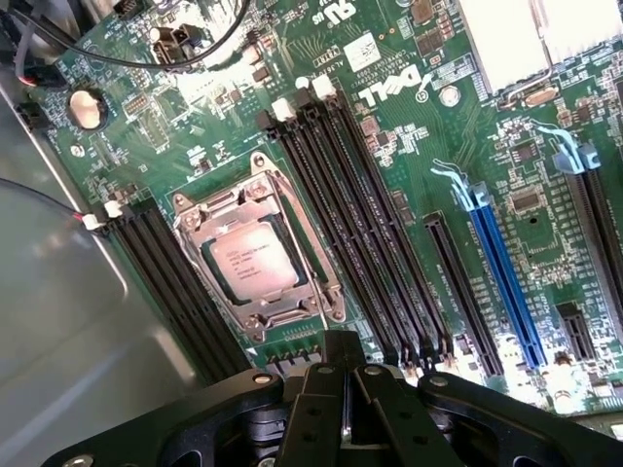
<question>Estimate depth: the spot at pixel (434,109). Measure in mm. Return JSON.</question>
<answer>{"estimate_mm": 167}</answer>
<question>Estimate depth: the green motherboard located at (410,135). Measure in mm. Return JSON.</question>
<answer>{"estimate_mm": 173}</answer>
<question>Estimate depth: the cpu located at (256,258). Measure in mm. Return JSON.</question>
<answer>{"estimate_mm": 210}</answer>
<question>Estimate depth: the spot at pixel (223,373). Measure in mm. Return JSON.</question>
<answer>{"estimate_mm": 258}</answer>
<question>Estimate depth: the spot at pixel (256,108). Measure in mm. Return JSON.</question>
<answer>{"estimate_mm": 188}</answer>
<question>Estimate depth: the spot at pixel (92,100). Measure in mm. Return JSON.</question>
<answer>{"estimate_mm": 206}</answer>
